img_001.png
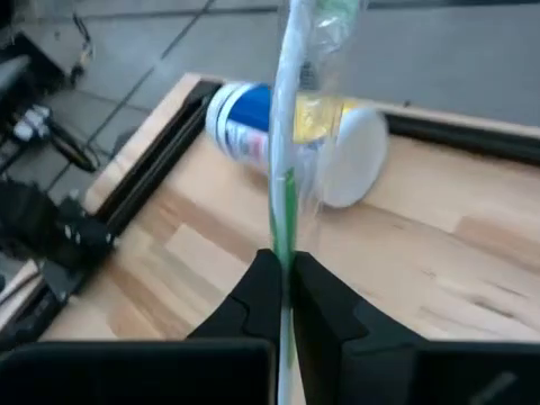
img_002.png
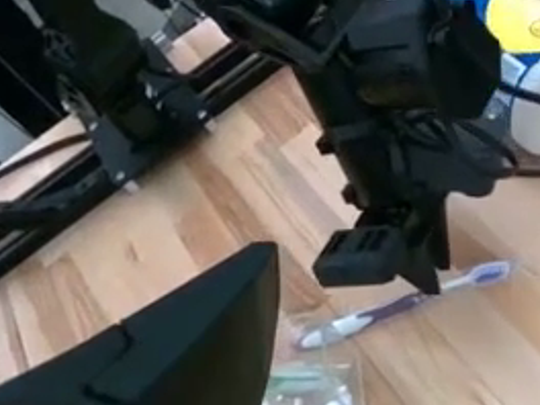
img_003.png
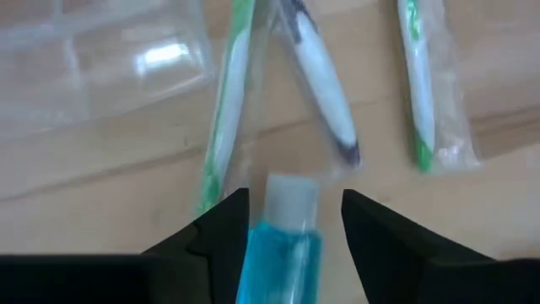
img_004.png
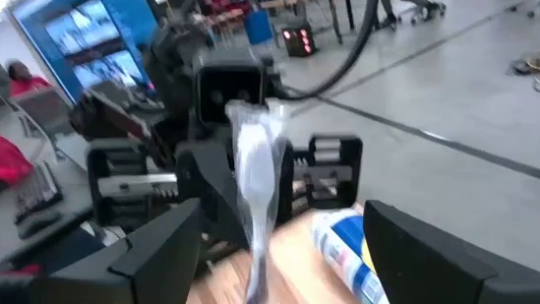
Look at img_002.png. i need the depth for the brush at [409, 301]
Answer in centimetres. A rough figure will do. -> approx. 52 centimetres
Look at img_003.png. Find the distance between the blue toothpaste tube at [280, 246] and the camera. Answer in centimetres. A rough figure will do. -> approx. 11 centimetres
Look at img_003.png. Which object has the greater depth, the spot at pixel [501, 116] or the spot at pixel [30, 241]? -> the spot at pixel [501, 116]
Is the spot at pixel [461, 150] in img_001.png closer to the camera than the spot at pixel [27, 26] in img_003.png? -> no
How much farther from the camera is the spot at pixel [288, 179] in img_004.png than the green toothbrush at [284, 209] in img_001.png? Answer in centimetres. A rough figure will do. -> 10 centimetres
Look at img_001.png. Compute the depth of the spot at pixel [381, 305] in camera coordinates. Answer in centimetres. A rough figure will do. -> approx. 35 centimetres
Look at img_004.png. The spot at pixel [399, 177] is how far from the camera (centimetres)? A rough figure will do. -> approx. 214 centimetres
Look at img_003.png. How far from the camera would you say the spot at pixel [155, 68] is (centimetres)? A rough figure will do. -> approx. 11 centimetres
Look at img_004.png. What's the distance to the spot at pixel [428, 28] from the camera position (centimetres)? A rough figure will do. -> approx. 459 centimetres
